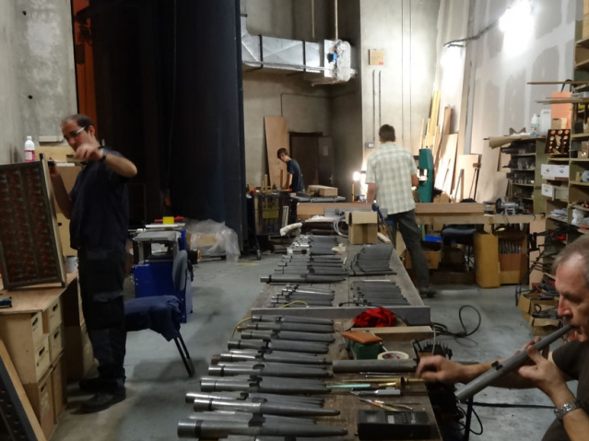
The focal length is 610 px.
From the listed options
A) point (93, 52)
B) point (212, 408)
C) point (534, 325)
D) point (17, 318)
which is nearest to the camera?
point (212, 408)

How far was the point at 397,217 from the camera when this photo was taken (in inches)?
234

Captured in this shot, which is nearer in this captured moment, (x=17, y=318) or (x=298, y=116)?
(x=17, y=318)

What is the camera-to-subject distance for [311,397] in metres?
1.75

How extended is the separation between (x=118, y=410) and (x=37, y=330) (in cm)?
76

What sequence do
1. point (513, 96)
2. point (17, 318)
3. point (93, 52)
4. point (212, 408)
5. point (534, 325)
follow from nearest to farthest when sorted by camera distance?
point (212, 408) < point (17, 318) < point (534, 325) < point (513, 96) < point (93, 52)

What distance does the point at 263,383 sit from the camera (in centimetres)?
179

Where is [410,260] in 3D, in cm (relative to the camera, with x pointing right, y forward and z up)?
(127, 657, -43)

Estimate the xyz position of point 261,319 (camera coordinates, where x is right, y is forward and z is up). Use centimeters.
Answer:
(-13, 248, -40)

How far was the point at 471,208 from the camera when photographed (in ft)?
20.8

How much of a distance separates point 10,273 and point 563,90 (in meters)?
5.42

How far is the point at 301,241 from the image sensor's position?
184 inches

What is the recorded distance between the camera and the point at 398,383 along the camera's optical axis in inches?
71.3

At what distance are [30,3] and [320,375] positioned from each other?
4802 mm

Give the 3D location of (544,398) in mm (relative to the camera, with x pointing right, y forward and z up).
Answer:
(1557, 3647, -1109)

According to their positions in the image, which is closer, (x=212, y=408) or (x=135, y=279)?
(x=212, y=408)

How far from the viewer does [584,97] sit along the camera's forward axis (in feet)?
15.4

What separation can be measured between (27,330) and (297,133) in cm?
973

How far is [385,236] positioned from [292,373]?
396 cm

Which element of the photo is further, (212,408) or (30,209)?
(30,209)

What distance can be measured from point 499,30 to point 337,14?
13.4ft

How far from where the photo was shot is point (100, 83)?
10824mm

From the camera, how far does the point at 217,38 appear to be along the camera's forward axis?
8576mm
